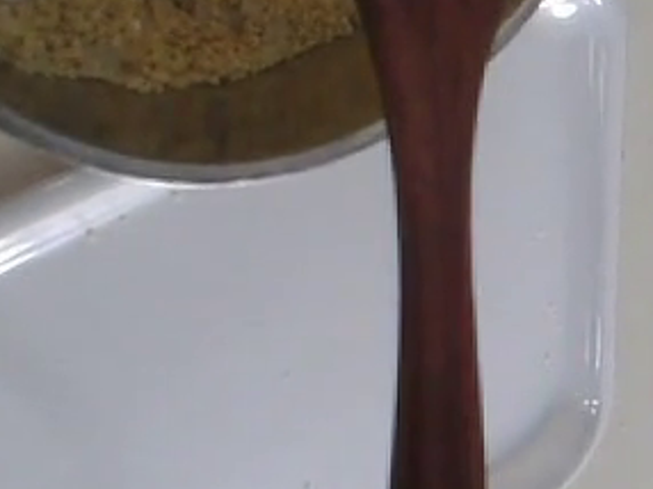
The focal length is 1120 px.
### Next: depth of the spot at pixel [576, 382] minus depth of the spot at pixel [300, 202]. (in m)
0.108 m

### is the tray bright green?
no, it's white

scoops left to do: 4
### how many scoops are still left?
there are 4 scoops left.

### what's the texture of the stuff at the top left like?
grainy and speckled

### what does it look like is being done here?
it looks like some grainy food is being scooped or poured over a tray.

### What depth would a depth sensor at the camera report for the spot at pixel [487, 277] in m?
0.318 m

